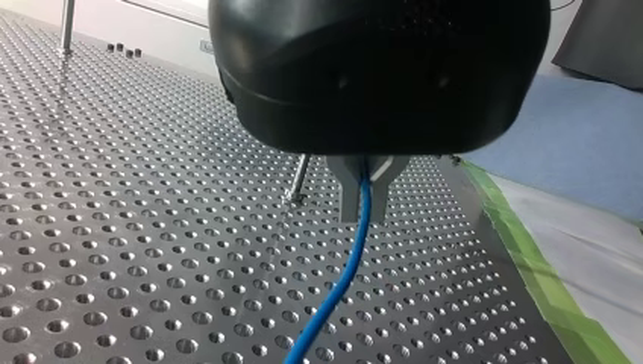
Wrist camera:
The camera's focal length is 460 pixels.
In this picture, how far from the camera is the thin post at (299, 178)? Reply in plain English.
Measured from the camera, the thin post at (299, 178) is 37.4 centimeters away.
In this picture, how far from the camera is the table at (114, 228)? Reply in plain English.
Measured from the camera, the table at (114, 228) is 26.2 centimeters away.
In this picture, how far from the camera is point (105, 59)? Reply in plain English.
Measured from the camera, point (105, 59) is 62.1 centimeters away.
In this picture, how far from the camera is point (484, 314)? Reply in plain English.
Measured from the camera, point (484, 314) is 30.1 centimeters away.
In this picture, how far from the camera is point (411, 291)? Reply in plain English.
Measured from the camera, point (411, 291) is 29.7 centimeters away.
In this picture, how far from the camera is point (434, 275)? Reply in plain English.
Measured from the camera, point (434, 275) is 33.1 centimeters away.
